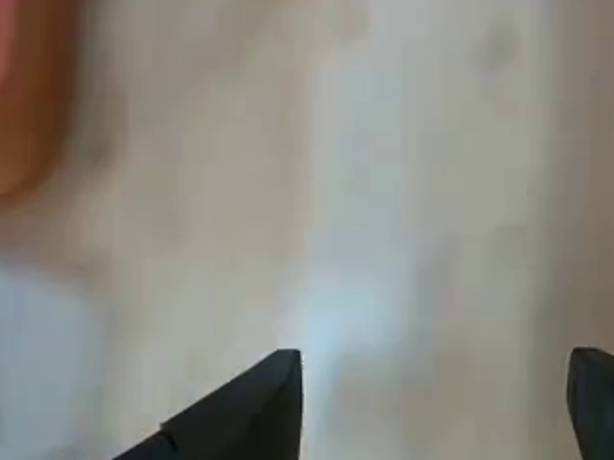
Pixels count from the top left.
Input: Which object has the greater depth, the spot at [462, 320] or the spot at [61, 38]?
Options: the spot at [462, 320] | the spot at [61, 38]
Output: the spot at [61, 38]
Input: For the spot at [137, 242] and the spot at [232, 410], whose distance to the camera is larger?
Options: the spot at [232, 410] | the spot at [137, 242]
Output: the spot at [137, 242]
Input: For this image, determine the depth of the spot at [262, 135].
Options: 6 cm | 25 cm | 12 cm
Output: 25 cm
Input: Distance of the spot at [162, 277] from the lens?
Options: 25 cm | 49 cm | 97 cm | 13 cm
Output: 25 cm
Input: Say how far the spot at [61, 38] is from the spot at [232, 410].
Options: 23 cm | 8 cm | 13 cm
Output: 23 cm
